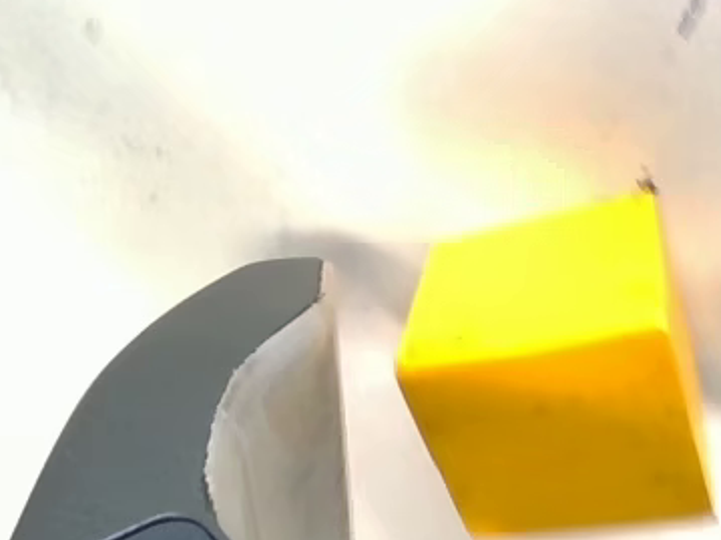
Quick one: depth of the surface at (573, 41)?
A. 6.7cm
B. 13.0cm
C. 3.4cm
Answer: B
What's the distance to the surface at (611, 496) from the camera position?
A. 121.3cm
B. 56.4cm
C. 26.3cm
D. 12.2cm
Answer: D
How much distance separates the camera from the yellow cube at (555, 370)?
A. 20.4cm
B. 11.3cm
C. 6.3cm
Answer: B
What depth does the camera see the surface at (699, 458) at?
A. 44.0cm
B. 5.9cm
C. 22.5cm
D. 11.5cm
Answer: D
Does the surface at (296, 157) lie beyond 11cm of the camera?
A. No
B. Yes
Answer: B
